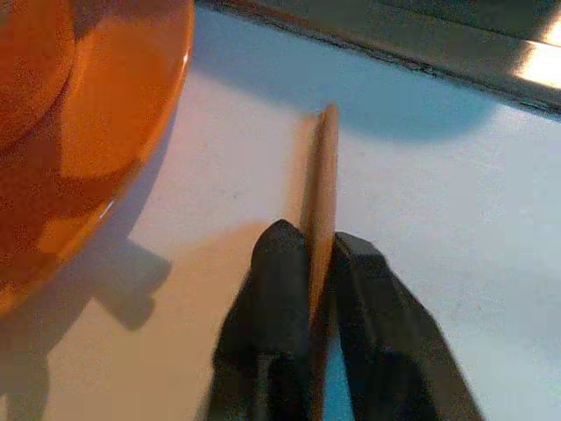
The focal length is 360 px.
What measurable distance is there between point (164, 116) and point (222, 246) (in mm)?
47

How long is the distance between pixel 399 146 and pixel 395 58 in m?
0.04

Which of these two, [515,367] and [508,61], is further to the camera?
[508,61]

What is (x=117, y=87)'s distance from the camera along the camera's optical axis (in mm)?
136

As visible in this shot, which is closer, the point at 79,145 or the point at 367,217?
the point at 367,217

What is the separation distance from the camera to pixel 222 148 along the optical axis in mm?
126

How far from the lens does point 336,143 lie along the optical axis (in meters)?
0.12

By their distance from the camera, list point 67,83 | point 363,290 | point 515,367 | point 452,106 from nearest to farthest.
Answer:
point 363,290
point 515,367
point 452,106
point 67,83

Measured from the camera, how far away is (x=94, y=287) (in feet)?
0.38

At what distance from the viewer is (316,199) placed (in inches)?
4.27

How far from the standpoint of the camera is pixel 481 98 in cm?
11.7

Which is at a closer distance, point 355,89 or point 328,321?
point 328,321

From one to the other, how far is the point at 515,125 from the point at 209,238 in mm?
104

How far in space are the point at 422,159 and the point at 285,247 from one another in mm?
60

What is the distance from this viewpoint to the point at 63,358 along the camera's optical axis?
0.11 metres

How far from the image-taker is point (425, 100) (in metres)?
0.12

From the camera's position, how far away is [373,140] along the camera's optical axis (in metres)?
0.12

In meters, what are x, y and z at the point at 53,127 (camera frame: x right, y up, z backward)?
(-0.089, 0.033, -0.136)

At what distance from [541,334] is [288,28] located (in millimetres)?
134

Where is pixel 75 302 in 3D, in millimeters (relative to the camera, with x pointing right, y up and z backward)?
(-68, -29, -115)

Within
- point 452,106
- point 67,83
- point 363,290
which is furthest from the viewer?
point 67,83

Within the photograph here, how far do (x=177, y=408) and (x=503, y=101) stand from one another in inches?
5.41

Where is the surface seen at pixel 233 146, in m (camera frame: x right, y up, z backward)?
(-0.018, 0.024, -0.126)
